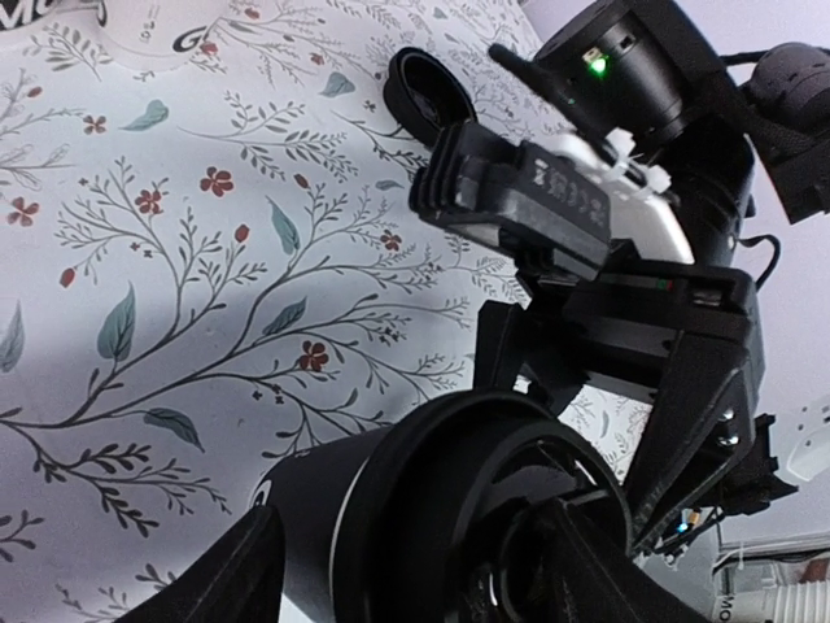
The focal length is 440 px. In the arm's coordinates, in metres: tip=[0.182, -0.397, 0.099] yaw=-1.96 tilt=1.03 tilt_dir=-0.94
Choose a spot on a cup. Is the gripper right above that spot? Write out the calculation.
Cup: at (148, 35)
Going straight down, the gripper lands at: (412, 529)
Error right in the image ≈ -0.099 m
Error up in the image ≈ 0.188 m
Image right, in the arm's axes = (cos(yaw), sin(yaw)) = (cos(-1.96), sin(-1.96)) = (-0.379, -0.925)
Image up, in the arm's axes = (-sin(yaw), cos(yaw)) = (0.925, -0.379)
Move = error right * image right + error up * image up = -0.099 * (-0.379, -0.925) + 0.188 * (0.925, -0.379) = (0.211, 0.020) m
Goal = tip + move = (0.182, -0.397) + (0.211, 0.020) = (0.393, -0.377) m
Length of the move = sqrt(0.211^2 + 0.020^2) = 0.212 m
Lined up (within 0.02 m)? 0.212 >= 0.02, so no
